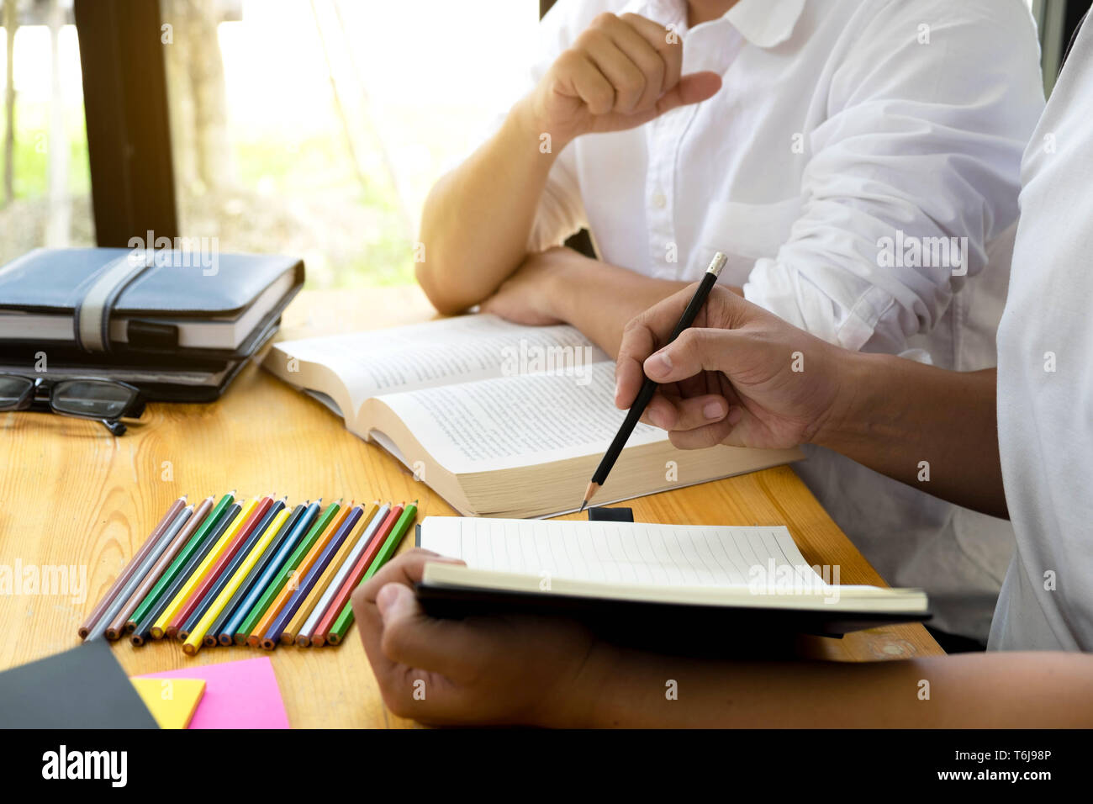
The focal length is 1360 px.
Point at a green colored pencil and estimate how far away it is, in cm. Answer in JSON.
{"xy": [372, 570], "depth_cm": 67.9}
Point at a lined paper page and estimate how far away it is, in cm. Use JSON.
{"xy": [621, 549], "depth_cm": 68.8}
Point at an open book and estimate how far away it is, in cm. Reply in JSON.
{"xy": [499, 411], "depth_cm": 84.5}
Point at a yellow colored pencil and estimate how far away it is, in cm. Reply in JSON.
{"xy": [234, 584], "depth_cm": 66.2}
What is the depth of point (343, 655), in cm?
62.9
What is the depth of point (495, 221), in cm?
106.7
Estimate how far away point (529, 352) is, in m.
0.97
